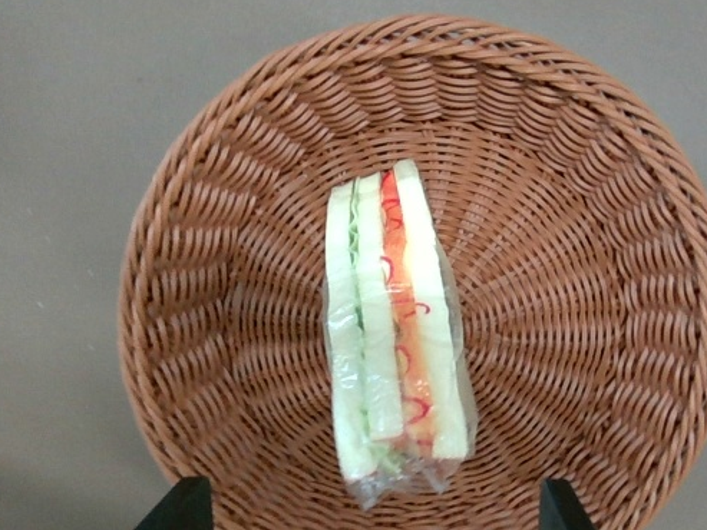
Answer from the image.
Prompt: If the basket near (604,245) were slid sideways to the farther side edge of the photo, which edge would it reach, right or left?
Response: left

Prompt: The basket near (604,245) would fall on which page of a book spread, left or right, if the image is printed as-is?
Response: right

